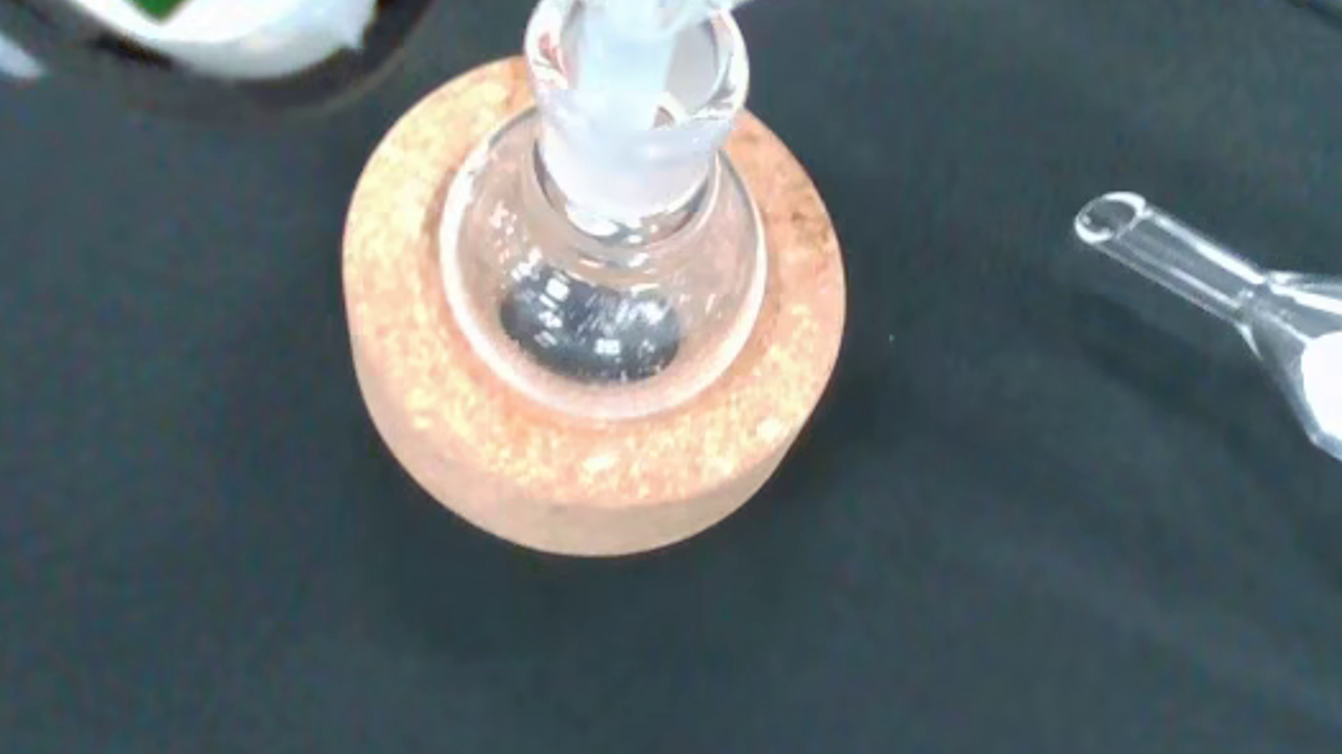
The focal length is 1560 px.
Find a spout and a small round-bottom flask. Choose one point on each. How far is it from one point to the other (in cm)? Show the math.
Spout: pixel (1133, 233), depth ≈ 29.7 cm
Small round-bottom flask: pixel (599, 236), depth ≈ 22.5 cm
Gap across the image ≈ 9.3 cm
Depth gap = 29.7 - 22.5 = 7.2 cm
Distance = √(gap across the image² + depth gap²) = √(9.3² + 7.2²) = 11.8 cm
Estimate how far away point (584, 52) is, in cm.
18.9
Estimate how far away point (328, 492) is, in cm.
25.7
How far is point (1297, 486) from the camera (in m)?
0.303
